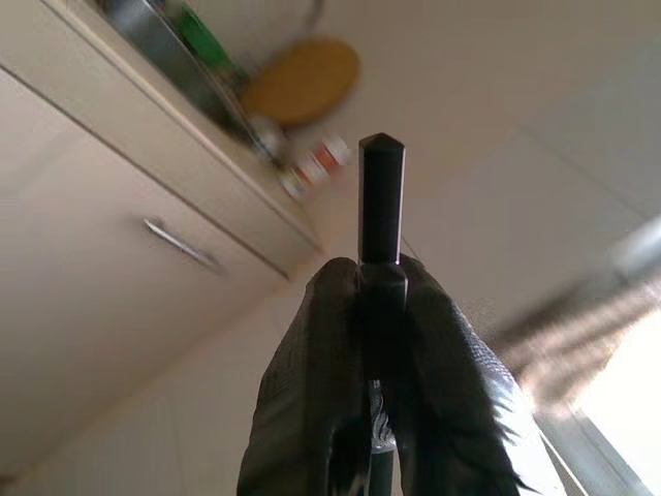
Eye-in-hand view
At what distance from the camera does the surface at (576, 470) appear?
46.1 cm
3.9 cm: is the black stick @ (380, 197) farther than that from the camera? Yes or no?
yes
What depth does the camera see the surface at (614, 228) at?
50.2 cm
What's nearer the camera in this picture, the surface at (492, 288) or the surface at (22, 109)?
the surface at (22, 109)
